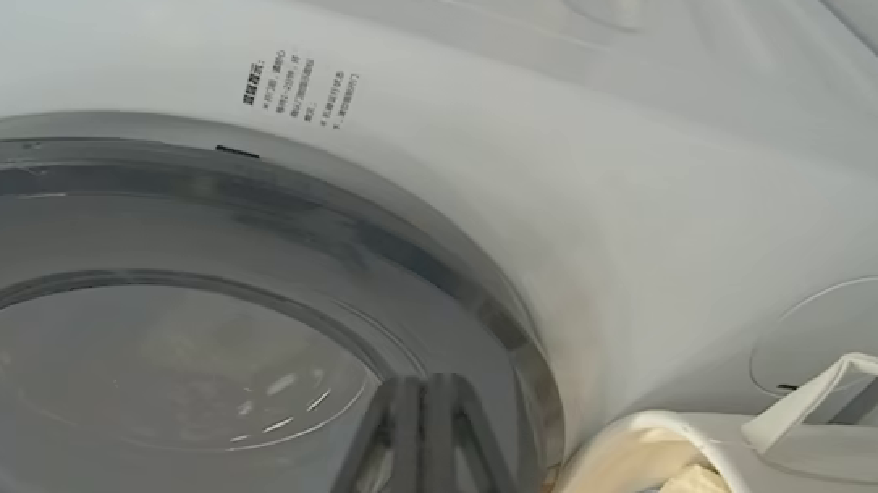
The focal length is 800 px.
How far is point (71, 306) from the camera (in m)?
0.43
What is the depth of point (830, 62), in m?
0.52
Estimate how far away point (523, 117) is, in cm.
38.0
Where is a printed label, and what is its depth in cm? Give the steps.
Location: (296, 86)
Endpoints: (247, 69), (352, 101)
Apparent span = sqrt((352 - 247)^2 + (101 - 69)^2) = 110 px
True span ≈ 4.9 cm
Distance = focal length * true span / apparent span = 800 * 4.9 / 110 = 35.6 cm
